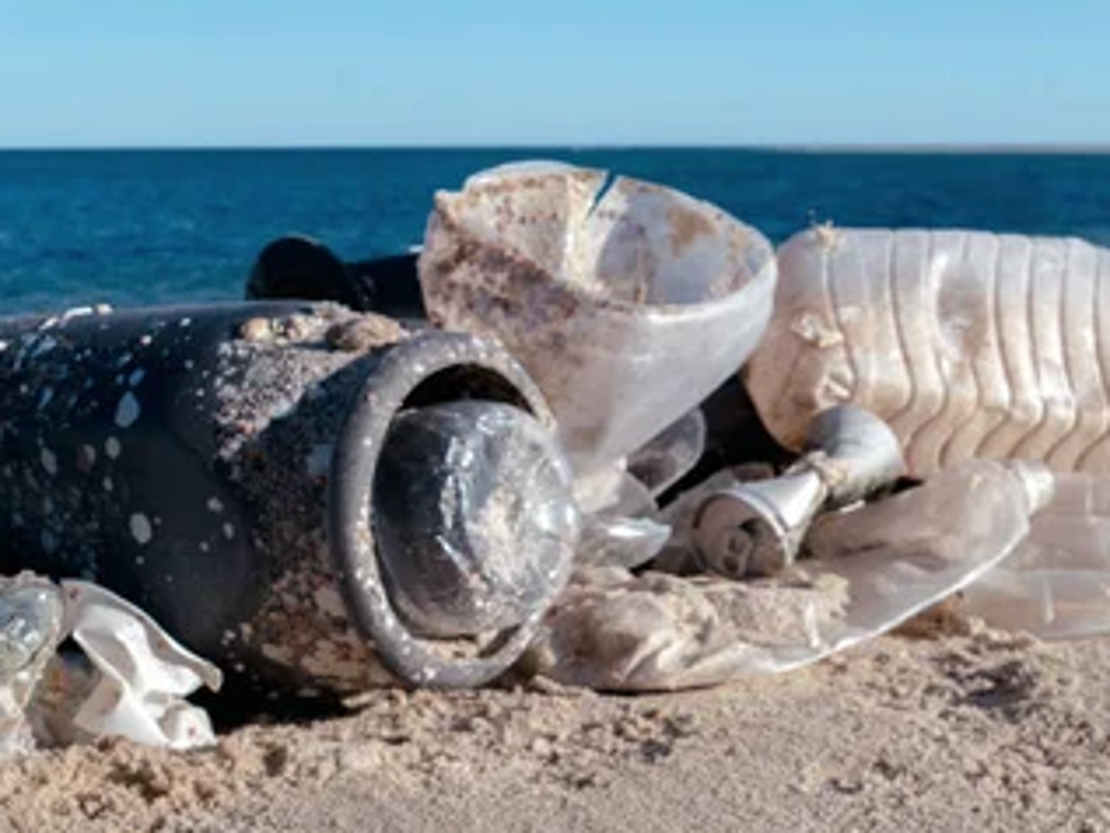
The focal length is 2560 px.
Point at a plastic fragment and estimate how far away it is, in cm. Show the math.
Pixel: (793, 607)
Endpoints: (540, 670), (1027, 516)
Apparent span = √((1027 − 540)² + (670 − 516)²) = 511 px
Actual span ≈ 23.0 cm
Depth = focal length × actual span / apparent span = 2560 × 23.0 / 511 = 115.2 cm
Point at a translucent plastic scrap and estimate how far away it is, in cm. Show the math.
Pixel: (600, 295)
Endpoints: (428, 225), (747, 358)
Apparent span = √((747 − 428)² + (358 − 225)²) = 346 px
Actual span ≈ 16.7 cm
Depth = focal length × actual span / apparent span = 2560 × 16.7 / 346 = 123.6 cm
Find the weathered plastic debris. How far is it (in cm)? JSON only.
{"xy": [1017, 355], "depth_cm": 144.8}
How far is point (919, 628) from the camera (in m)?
1.201
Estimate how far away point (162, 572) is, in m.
1.047
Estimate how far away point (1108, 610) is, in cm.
120.6
